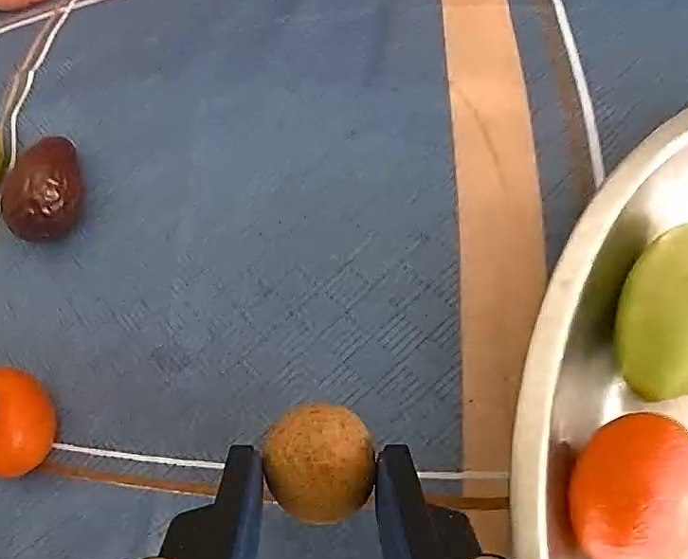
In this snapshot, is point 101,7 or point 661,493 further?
point 101,7

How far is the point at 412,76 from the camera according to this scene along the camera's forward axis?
0.190 m

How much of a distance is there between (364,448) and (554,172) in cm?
10.5

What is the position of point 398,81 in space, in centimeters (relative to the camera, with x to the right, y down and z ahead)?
(1.9, -6.8, 19.1)

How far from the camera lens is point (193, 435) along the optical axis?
0.527ft

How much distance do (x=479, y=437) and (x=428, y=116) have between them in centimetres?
10.1

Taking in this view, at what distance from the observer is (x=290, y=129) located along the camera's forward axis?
19.3 centimetres

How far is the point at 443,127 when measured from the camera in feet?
0.589

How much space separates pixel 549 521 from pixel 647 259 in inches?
2.68

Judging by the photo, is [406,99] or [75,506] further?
[406,99]

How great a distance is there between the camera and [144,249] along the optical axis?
7.38 inches

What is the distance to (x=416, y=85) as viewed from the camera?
0.617 ft

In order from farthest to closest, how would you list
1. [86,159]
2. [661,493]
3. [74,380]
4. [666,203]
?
[86,159], [74,380], [666,203], [661,493]

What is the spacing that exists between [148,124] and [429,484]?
6.38 inches

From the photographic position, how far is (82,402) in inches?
6.74

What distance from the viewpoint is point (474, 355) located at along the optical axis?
15.5 centimetres

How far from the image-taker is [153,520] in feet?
0.500

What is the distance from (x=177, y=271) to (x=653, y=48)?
0.186 meters

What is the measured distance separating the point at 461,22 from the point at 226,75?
9.0 centimetres

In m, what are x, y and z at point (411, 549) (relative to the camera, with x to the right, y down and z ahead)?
(0.011, 0.040, 0.080)

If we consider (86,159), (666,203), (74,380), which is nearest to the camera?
(666,203)

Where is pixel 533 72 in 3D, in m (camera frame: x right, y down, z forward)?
(0.064, -0.070, 0.181)
